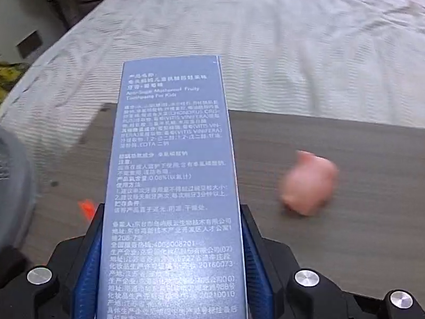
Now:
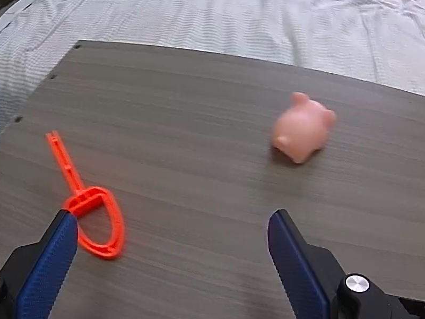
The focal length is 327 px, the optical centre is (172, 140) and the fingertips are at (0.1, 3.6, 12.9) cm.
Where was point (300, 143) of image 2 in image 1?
[304, 198]
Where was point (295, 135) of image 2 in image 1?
[300, 191]
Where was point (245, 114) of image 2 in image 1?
[255, 172]
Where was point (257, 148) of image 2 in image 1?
[267, 204]
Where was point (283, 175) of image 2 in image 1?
[292, 228]
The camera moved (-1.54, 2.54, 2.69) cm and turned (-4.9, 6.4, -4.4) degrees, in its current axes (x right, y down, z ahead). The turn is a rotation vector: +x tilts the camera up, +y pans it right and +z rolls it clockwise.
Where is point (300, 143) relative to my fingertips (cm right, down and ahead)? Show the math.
In image 1: (304, 198)
Lens distortion: too large to triangulate
Estimated depth ~ 19.0 cm
Right of the camera ~ 7.9 cm
Down from the camera ~ 0.2 cm
Offset = (right, down, depth) - fingertips = (7.9, 0.2, 19.0) - (0.1, 3.6, 12.9) = (7.8, -3.4, 6.1) cm
Between the fingers? no
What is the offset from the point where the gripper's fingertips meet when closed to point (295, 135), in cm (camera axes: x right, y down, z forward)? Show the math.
In image 1: (300, 191)
Lens distortion: large, but it mostly cancels out here
Without the rotation = (300, 191) rotated by (4.9, -6.4, 4.4) degrees = (255, 169)
Shift in x = 255 - 295 = -40 px
Pixels from centre = 255 - 172 = 83 px
Depth = (focal length * move right - pixels from centre * move ahead) / shift = (327 * (-1.54) - 83 * 2.69) / (-40) = (-503.58 - 223.27) / (-40) = -726.85 / (-40) = 18.2 cm
Right of the camera ~ 7.2 cm
Down from the camera ~ -0.3 cm
Offset = (right, down, depth) - fingertips = (7.2, -0.3, 18.2) - (0.1, 3.6, 12.9) = (7.1, -3.9, 5.3) cm
Between the fingers? no
